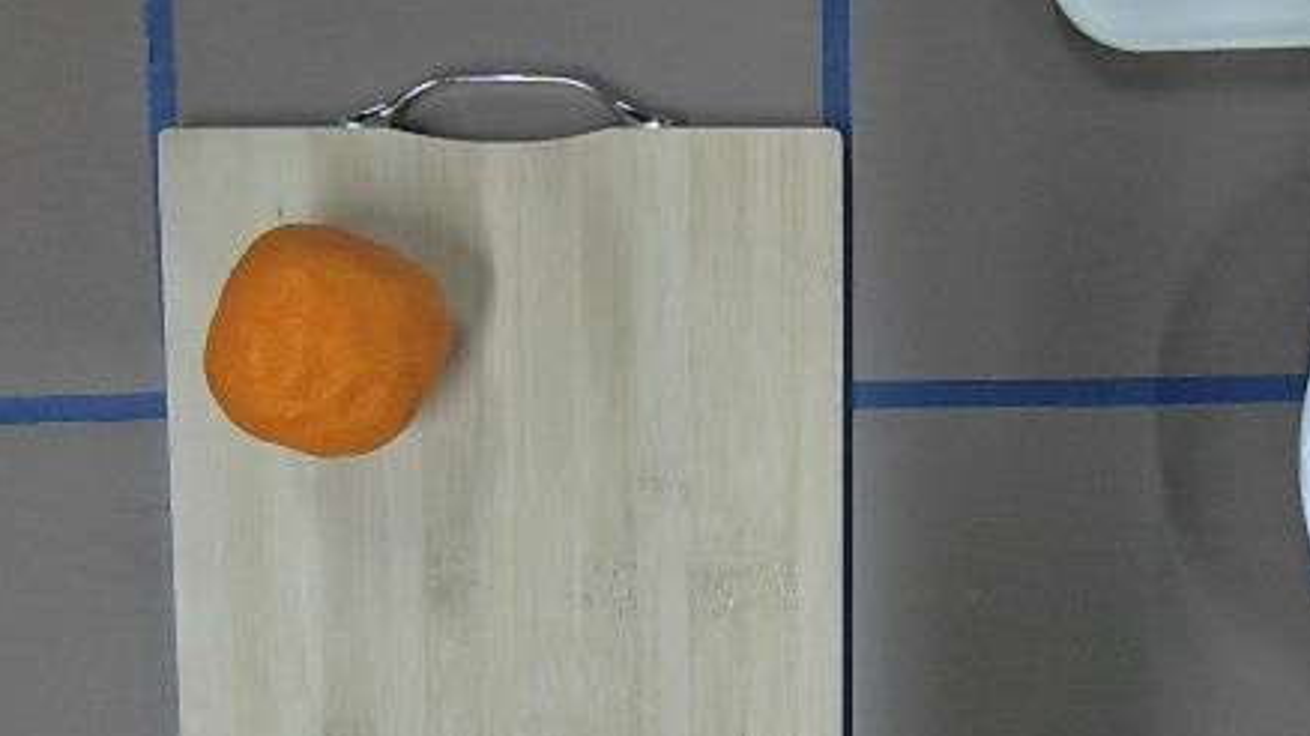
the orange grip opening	7.0 cm
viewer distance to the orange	42.3 cm
